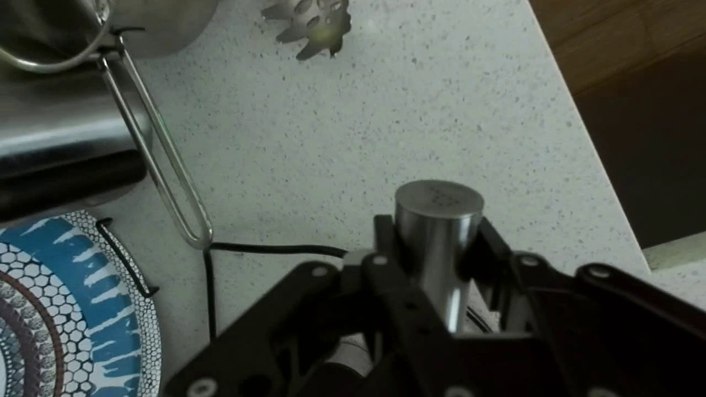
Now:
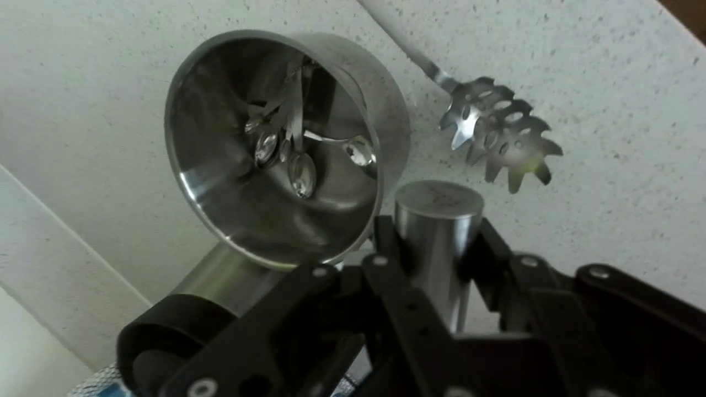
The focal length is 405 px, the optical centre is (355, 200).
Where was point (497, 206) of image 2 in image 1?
[300, 91]
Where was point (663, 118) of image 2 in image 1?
[460, 28]
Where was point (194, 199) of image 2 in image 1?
out of view
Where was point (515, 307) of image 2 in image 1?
on the gripper
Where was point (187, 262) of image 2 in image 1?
out of view
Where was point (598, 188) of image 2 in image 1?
[393, 93]
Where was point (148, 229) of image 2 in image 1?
out of view
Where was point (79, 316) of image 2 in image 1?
out of view
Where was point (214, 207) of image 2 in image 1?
out of view
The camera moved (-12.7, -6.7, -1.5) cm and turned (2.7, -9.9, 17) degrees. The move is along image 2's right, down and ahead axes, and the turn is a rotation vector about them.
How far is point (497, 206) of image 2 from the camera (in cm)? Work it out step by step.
Same point in image 1: (300, 91)
Lens distortion: small
Corrected for the turn = (300, 91) rotated by (-2.7, 9.9, -17) degrees = (344, 122)
Disparity in x = 344 - 497 = -153 px
Pixels from centre = 344 - 355 = -11 px
Depth = (focal length × move right - pixels from centre × move ahead) / disparity = (405 × (-12.7) - (-11) × (-1.5)) / (-153) = (-5143.5 - 16.5) / (-153) = -5160 / (-153) = 33.7 cm
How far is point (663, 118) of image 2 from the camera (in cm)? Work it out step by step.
Same point in image 1: (460, 28)
Lens distortion: small
Corrected for the turn = (460, 28) rotated by (-2.7, 9.9, -17) degrees = (479, 8)
Disparity in x = 479 - 663 = -184 px
Pixels from centre = 479 - 355 = 124 px
Depth = (focal length × move right - pixels from centre × move ahead) / disparity = (405 × (-12.7) - 124 × (-1.5)) / (-184) = (-5143.5 - (-186)) / (-184) = -4957.5 / (-184) = 26.9 cm
